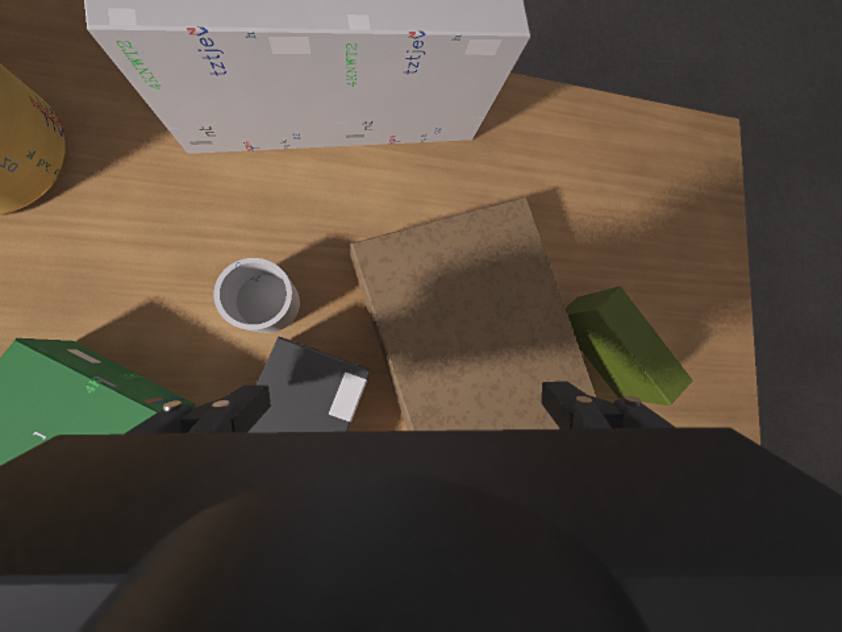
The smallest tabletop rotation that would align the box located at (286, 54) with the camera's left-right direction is 10 deg.
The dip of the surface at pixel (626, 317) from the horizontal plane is 0 deg.
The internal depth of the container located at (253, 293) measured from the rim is 0.8 inches.
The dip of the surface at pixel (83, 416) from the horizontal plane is 0 deg.
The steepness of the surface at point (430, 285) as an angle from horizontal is 0 deg.
